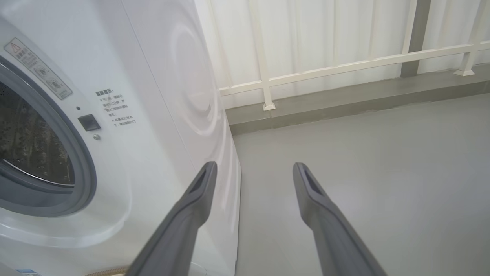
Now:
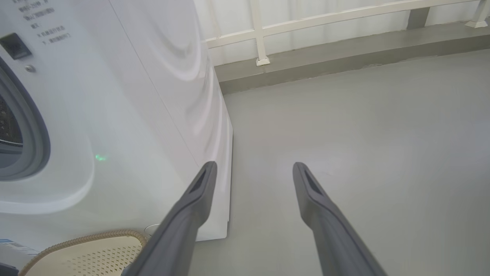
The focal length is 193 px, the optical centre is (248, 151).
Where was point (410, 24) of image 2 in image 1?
[403, 73]
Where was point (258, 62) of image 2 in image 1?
[264, 107]
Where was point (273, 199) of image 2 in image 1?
[279, 239]
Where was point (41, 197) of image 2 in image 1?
[75, 232]
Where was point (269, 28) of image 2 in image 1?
[275, 80]
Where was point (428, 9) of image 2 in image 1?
[418, 61]
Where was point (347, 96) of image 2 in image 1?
[347, 139]
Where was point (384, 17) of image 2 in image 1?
[378, 68]
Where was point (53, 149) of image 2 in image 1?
[98, 193]
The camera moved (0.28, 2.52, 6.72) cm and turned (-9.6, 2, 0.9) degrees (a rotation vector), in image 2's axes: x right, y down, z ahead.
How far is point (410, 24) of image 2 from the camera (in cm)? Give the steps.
Same point in image 1: (403, 73)
Lens distortion: too large to triangulate
Estimated depth ≈ 106.1 cm
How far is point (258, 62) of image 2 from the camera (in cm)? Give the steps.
Same point in image 1: (264, 107)
Lens distortion: small
With the camera's turn undone = (264, 107) rotated by (9.6, -2, -0.9) degrees = (257, 71)
Shift in y = 71 - 62 = 9 px, too small to triangulate
Estimated depth ≈ 104.8 cm
